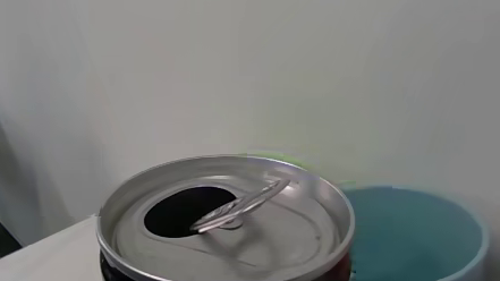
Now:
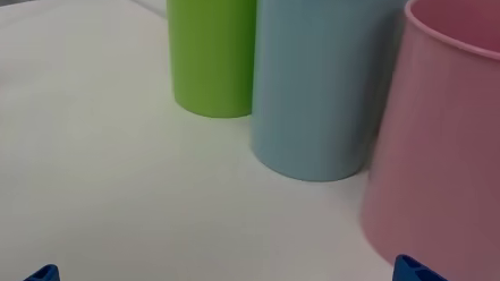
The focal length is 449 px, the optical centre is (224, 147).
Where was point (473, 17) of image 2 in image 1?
out of view
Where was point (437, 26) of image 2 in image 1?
out of view
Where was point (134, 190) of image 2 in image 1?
out of view
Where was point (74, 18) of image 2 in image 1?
[89, 253]
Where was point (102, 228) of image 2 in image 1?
out of view
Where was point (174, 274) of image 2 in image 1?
out of view
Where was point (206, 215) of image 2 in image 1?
out of view
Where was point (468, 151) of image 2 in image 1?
out of view
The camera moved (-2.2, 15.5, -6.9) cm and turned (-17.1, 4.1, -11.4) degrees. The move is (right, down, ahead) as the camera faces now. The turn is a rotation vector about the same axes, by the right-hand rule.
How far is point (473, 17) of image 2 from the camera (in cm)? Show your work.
Match in image 1: out of view, so can't triangulate
Estimated depth ≈ 40.1 cm
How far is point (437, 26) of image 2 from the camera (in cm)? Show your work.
Match in image 1: out of view, so can't triangulate
Estimated depth ≈ 40.0 cm
